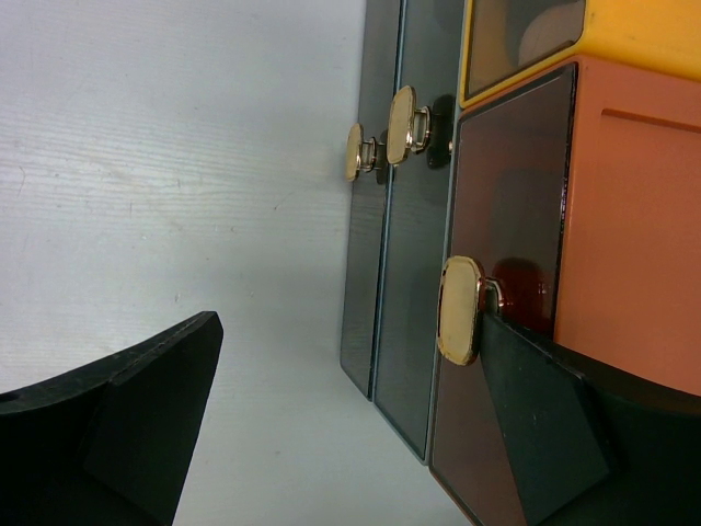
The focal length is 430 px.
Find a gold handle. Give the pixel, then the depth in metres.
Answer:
(460, 310), 0.156 metres

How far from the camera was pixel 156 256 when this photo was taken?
30.8 cm

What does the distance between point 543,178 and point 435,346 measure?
95mm

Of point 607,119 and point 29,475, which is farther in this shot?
point 607,119

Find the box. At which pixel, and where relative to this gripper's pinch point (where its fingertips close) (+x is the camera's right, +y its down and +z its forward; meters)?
(635, 197), offset (0.090, -0.040, -0.016)

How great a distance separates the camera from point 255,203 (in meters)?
0.325

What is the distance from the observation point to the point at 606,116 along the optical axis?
0.419ft

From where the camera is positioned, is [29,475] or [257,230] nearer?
[29,475]

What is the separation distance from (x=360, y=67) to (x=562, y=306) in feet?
0.901

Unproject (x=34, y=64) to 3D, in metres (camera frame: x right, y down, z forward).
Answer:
(-0.204, -0.128, 0.278)

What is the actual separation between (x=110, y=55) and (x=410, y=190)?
8.91 inches

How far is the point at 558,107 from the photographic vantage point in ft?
0.429

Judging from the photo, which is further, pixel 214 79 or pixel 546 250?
pixel 214 79

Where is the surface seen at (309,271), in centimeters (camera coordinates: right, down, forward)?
(-2.9, 0.8, 34.1)

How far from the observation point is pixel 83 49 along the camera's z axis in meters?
0.285

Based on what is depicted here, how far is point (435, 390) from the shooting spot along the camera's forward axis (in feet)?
0.646

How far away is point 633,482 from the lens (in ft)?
0.220

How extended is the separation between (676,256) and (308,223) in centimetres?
24.3

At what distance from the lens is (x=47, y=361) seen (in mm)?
294
